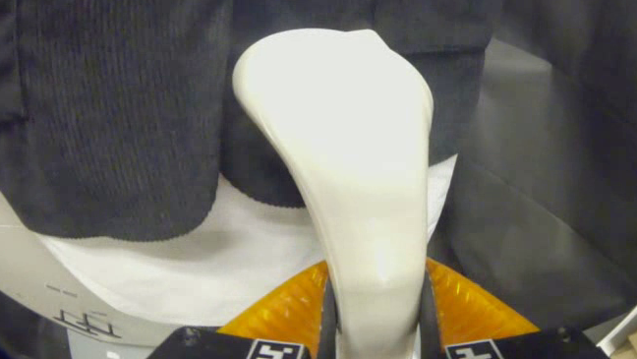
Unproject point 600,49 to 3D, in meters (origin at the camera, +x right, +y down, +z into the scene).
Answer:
(0.490, -0.249, 0.344)

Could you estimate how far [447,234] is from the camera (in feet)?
3.149

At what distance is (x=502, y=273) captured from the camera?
0.742m

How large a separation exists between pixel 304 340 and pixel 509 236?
2.664 ft

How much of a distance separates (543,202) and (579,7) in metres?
0.504

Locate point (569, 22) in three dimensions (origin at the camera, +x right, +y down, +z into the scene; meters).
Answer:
(0.456, -0.325, 0.375)

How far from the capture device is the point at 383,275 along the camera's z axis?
11.3 centimetres

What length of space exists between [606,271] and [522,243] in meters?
0.264

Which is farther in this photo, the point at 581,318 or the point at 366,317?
the point at 581,318

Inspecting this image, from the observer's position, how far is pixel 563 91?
475mm

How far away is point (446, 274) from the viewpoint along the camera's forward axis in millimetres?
120

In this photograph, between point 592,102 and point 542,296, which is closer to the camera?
point 592,102

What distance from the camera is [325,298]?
0.370 ft

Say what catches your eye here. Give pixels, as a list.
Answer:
- dark jacket (139, 72)
- steamer (345, 170)
- white shirt (198, 269)

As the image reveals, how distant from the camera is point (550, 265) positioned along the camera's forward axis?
1.925 ft

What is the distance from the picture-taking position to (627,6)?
23.9 cm

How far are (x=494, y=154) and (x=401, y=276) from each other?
2.465ft
